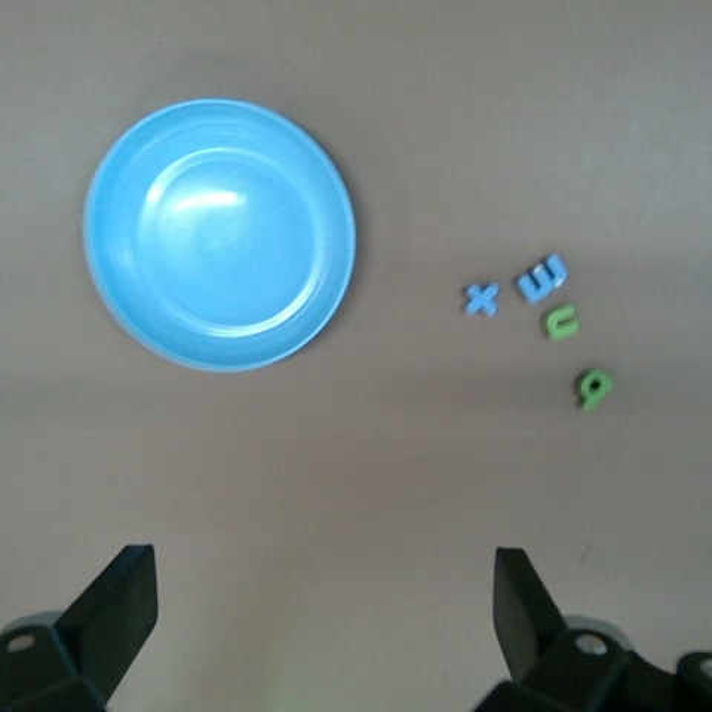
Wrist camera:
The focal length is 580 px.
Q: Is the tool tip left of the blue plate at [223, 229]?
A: no
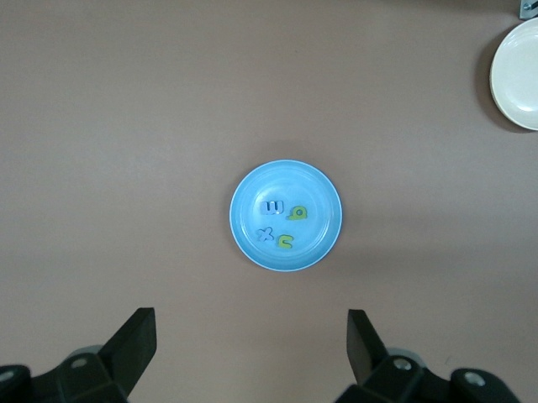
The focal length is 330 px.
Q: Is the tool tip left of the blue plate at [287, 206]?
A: yes
